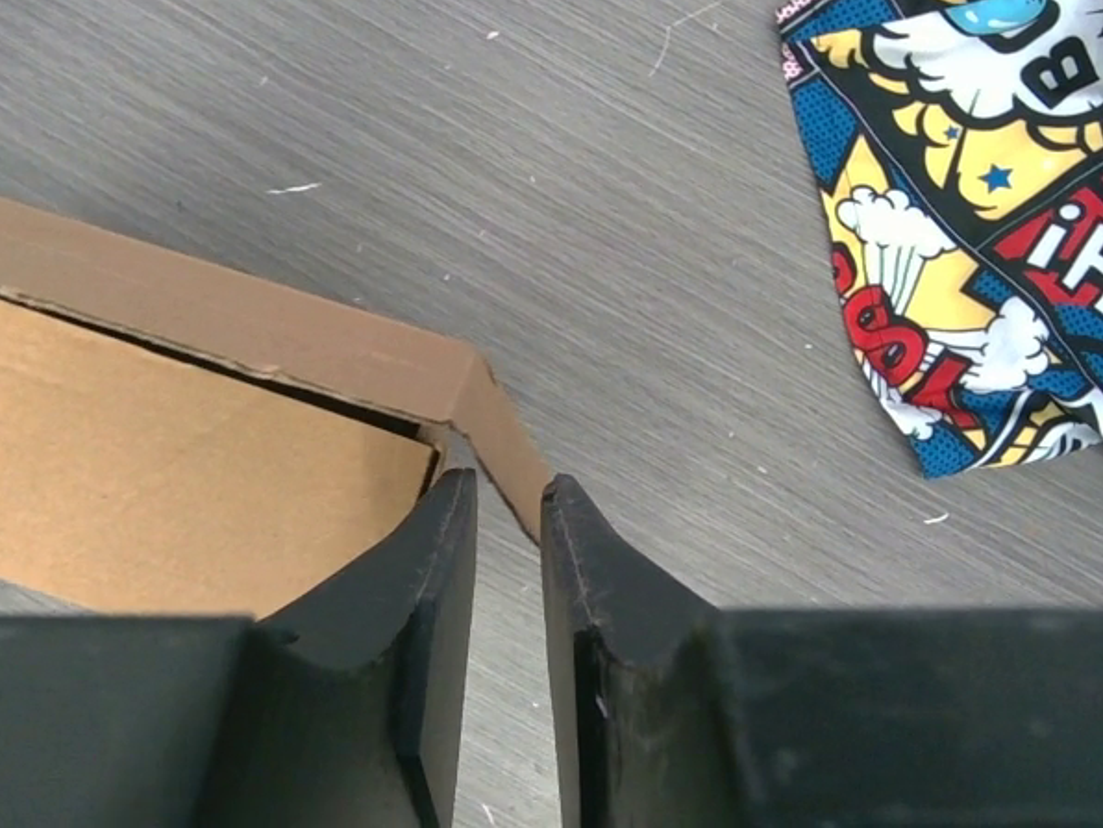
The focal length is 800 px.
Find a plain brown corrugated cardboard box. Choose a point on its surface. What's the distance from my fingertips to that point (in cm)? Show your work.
Where the fingertips would meet: at (503, 491), depth ≈ 14.9 cm
Plain brown corrugated cardboard box: at (63, 406), depth ≈ 18.2 cm
Forward = object depth - fingertip depth = 18.2 - 14.9 = 3.3 cm
Right of the fingertips ≈ -10.1 cm
Down from the fingertips ≈ -1.5 cm
Distance = √(forward² + right² + down²) = √(3.3² + (-10.1)² + (-1.5)²) = 10.7 cm
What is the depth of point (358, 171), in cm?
38.0
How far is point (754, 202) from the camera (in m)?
0.391
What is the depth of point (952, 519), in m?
0.382
